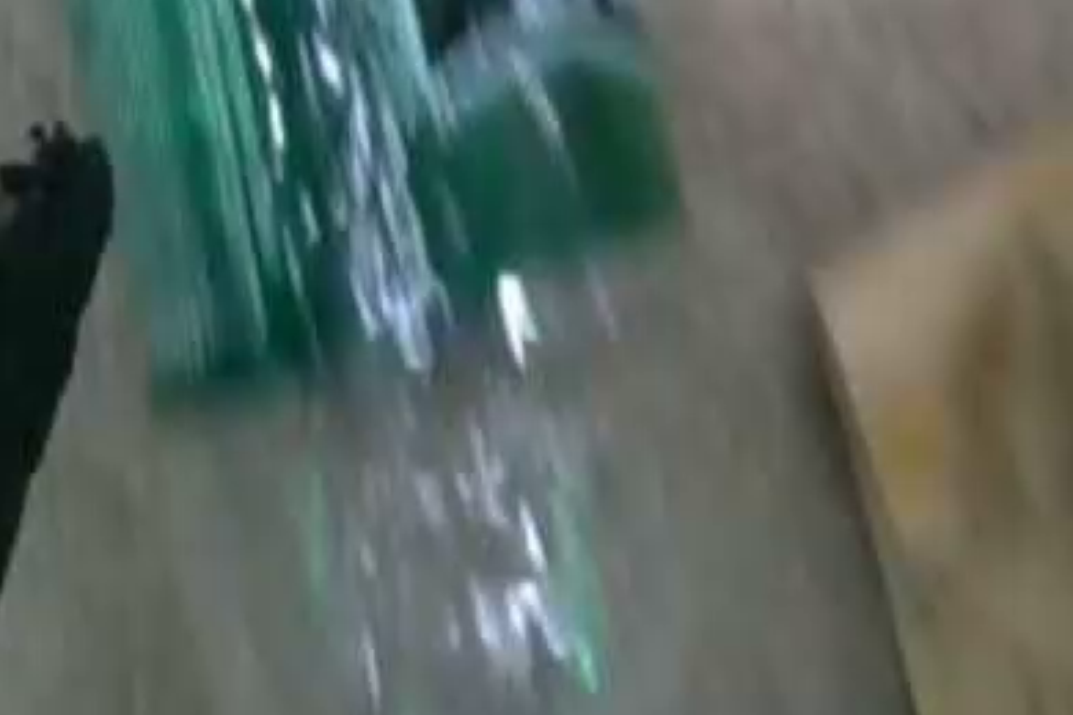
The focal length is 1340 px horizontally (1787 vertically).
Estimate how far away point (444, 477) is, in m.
0.12
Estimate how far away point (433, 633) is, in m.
0.12
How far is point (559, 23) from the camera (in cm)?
12.4
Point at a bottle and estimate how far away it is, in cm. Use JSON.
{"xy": [370, 81], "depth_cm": 11.8}
